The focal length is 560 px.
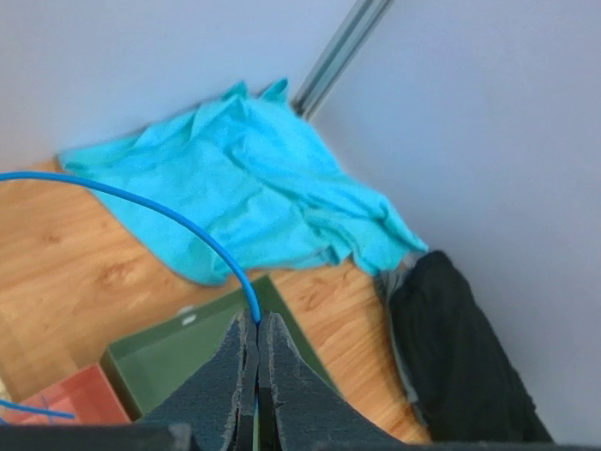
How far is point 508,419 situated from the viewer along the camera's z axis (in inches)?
25.44

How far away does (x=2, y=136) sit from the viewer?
0.509 meters

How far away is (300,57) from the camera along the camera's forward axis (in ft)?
2.497

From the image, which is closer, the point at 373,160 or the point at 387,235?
the point at 387,235

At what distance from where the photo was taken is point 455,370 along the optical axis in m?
0.631

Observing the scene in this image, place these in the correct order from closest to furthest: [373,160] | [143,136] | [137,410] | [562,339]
[137,410]
[143,136]
[562,339]
[373,160]

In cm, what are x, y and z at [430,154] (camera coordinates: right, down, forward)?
(17.0, -9.2, 75.6)

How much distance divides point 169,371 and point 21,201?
0.748ft

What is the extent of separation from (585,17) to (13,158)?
59.3 centimetres

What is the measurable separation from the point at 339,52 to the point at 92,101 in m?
0.368

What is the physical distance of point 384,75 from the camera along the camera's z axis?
0.769 metres

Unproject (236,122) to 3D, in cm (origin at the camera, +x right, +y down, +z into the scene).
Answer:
(-8.3, -13.0, 71.3)

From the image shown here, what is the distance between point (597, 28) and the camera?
586 millimetres

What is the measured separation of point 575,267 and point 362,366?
0.905ft

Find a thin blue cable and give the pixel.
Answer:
(27, 176)

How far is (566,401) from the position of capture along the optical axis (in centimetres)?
73.0

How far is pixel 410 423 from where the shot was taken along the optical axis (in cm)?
62.9

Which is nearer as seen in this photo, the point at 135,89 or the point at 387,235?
the point at 135,89
